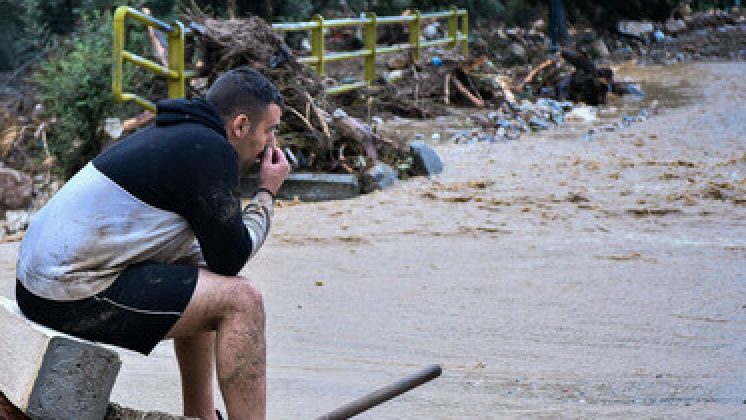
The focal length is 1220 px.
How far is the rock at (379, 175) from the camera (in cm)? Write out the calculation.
Opposite edges: (359, 177), (398, 177)
Real size ≈ 31.3 cm
Apparent size = 398 - 359 = 39 px
Depth = focal length × real size / apparent size = 1220 × 31.3 / 39 = 979.1 cm
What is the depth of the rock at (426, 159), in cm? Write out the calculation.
Opposite edges: (423, 142), (423, 176)
Real size ≈ 28.7 cm
Apparent size = 176 - 142 = 34 px
Depth = focal length × real size / apparent size = 1220 × 28.7 / 34 = 1029.8 cm
